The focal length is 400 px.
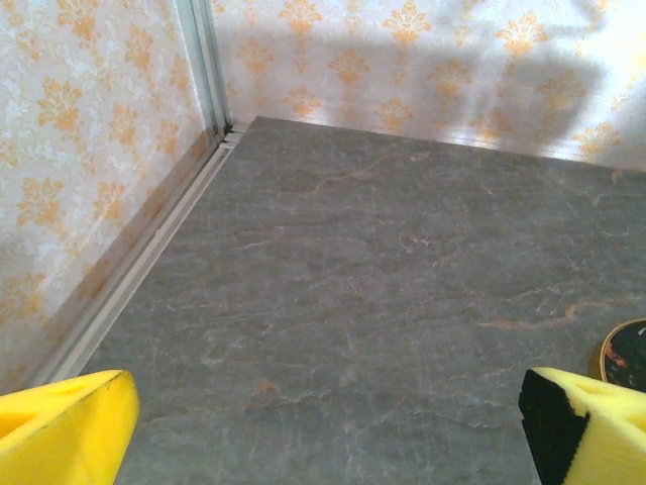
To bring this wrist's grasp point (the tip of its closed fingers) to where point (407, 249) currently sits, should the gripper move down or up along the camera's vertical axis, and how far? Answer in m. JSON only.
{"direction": "up", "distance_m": 0.028}

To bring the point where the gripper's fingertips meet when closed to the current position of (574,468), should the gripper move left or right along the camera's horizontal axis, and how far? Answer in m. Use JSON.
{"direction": "right", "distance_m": 0.047}

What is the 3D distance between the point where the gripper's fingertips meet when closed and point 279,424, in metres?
0.27

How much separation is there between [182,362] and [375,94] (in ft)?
1.47

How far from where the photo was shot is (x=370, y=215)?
1.647 ft

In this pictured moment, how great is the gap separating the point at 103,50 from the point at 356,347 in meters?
0.41

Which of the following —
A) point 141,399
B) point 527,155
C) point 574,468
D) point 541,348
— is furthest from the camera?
point 527,155

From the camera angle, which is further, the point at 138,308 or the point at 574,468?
the point at 138,308

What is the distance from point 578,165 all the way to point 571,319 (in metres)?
0.28

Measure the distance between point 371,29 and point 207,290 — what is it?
39.7 cm

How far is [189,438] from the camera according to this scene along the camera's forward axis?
326mm

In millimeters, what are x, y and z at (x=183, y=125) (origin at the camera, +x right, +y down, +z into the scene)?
(-205, -178, 601)

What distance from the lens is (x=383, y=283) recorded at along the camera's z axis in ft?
1.42

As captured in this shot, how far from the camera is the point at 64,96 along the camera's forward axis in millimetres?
384

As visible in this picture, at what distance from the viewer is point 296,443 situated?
0.32 meters

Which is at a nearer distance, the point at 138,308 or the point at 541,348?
the point at 541,348

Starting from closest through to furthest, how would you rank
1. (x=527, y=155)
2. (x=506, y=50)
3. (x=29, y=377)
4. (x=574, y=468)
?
(x=574, y=468) → (x=29, y=377) → (x=506, y=50) → (x=527, y=155)

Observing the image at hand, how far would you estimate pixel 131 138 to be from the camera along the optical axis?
1.619 ft

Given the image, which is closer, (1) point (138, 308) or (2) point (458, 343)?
(2) point (458, 343)

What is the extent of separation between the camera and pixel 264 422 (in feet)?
1.10

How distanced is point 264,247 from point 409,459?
0.864 feet

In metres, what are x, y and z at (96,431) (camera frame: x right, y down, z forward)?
(-0.046, 0.039, 0.082)

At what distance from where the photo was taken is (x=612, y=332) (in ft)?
1.21

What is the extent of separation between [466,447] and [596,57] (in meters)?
0.48

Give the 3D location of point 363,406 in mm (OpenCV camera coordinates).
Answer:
(40, 141, 343)

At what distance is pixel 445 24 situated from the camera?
0.50 metres

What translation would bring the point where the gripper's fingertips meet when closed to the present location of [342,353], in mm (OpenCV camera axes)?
(22, 69, 284)
